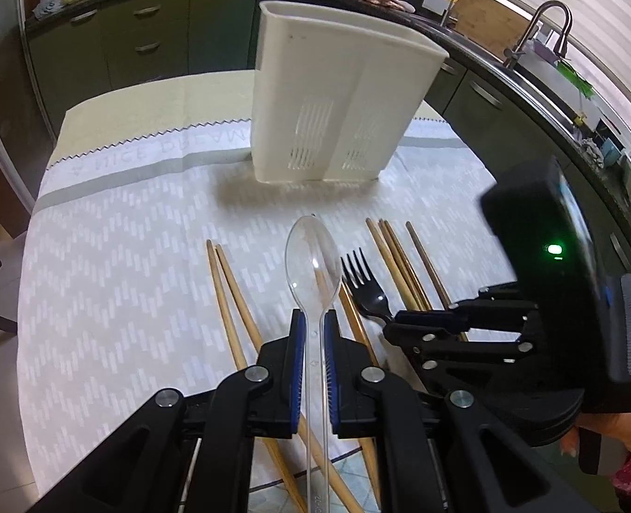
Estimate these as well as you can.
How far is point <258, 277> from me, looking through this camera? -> Roughly 21.5cm.
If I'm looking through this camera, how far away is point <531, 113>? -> Roughly 54.5cm.
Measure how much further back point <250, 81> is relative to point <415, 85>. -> Roughly 17.3cm.
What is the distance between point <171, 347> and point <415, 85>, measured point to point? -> Roughly 26.9cm.
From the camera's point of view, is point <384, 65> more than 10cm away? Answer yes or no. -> Yes.
